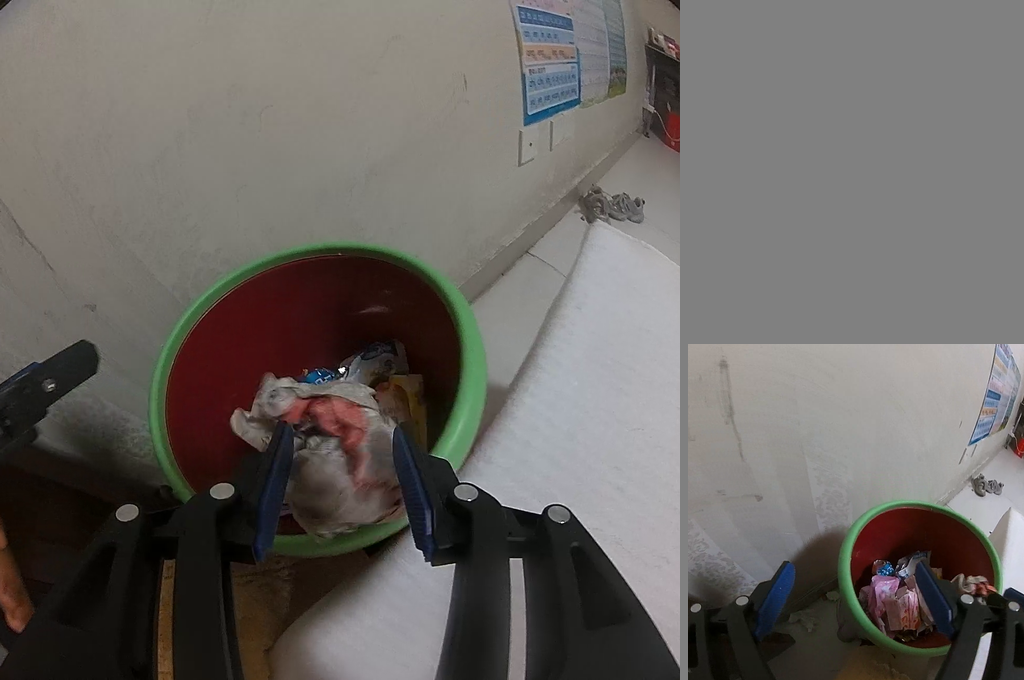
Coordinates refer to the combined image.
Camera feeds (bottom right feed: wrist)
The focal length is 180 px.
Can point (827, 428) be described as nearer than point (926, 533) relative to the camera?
Yes

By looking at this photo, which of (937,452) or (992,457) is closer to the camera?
(937,452)

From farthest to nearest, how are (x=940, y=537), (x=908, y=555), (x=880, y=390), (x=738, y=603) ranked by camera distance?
(x=908, y=555) → (x=940, y=537) → (x=880, y=390) → (x=738, y=603)

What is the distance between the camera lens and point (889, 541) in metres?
0.35

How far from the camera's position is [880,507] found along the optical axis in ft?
0.93

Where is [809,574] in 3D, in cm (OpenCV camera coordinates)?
(-12.9, 17.2, 46.9)

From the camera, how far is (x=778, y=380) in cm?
14.6

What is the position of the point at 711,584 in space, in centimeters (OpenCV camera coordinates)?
(-28.6, 14.1, 25.0)

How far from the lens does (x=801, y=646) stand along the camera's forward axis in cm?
49.5

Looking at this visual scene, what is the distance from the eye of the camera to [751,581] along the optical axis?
329 millimetres

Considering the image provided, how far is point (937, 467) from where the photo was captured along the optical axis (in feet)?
1.84

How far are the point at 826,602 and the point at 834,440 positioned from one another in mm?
577

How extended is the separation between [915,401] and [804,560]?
0.42 meters

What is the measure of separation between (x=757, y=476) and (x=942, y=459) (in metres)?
0.56

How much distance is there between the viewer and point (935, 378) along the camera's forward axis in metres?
0.28

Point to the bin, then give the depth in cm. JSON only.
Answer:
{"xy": [848, 548], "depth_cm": 23.0}

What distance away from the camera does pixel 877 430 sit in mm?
293

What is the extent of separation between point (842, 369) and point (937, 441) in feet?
1.20
